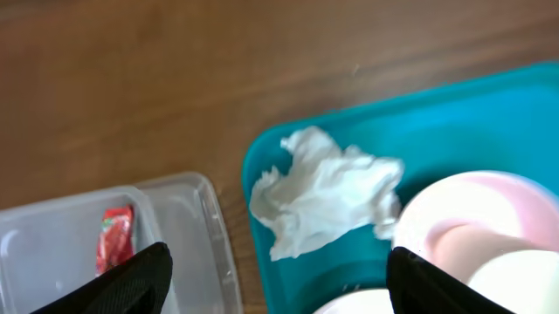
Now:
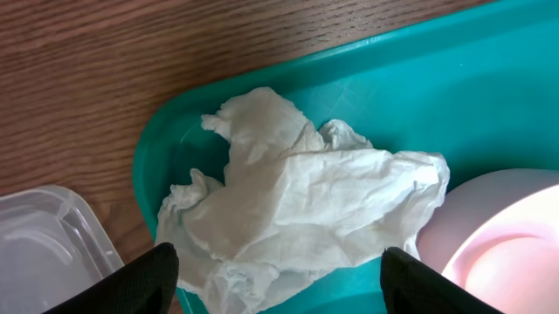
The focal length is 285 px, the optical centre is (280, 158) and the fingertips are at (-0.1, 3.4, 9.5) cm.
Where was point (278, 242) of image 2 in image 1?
[314, 201]
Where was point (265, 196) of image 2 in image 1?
[309, 177]
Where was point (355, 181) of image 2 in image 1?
[355, 171]
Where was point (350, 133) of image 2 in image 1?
[358, 152]
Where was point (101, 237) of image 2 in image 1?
[215, 206]
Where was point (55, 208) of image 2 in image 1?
[196, 185]
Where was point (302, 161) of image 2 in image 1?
[329, 161]
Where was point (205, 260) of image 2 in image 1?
[276, 211]
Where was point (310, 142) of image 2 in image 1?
[335, 154]
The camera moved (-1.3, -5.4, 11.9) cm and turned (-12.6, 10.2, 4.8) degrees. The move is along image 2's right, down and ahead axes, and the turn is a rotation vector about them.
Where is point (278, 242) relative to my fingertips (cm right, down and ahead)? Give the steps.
Same point in image 1: (314, 201)
Lens distortion: small
With the camera's turn undone = (314, 201) rotated by (12.6, -10.2, -4.8) degrees = (264, 137)
Shift in y = 137 − 242 = -105 px
Pixels from centre = 137 − 158 = -21 px
Depth = (focal length × move down − pixels from centre × move ahead) / shift = (285 × (-5.4) − (-21) × 11.9) / (-105) = (-1539 − (-249.9)) / (-105) = -1289.1 / (-105) = 12.3 cm
Right of the camera = (x − centre x) × depth / focal length = (278 − 280) × 12.3 / 285 = -0.1 cm
Down from the camera = (y − centre y) × depth / focal length = (242 − 158) × 12.3 / 285 = 3.6 cm
Offset = (right, down, depth) − fingertips = (-0.1, 3.6, 12.3) − (-0.1, 3.4, 9.5) = (0.0, 0.2, 2.8) cm
Is that point where the fingertips would close? no
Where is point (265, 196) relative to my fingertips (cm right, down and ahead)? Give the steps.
Same point in image 1: (309, 177)
Lens distortion: small
With the camera's turn undone = (309, 177) rotated by (12.6, -10.2, -4.8) degrees = (257, 114)
Shift in y = 114 − 196 = -82 px
Pixels from centre = 114 − 158 = -44 px
Depth = (focal length × move down − pixels from centre × move ahead) / shift = (285 × (-5.4) − (-44) × 11.9) / (-82) = (-1539 − (-523.6)) / (-82) = -1015.4 / (-82) = 12.4 cm
Right of the camera = (x − centre x) × depth / focal length = (265 − 280) × 12.4 / 285 = -0.7 cm
Down from the camera = (y − centre y) × depth / focal length = (196 − 158) × 12.4 / 285 = 1.7 cm
Offset = (right, down, depth) − fingertips = (-0.7, 1.7, 12.4) − (-0.1, 3.4, 9.5) = (-0.6, -1.7, 2.9) cm
Is that point where the fingertips would close? no
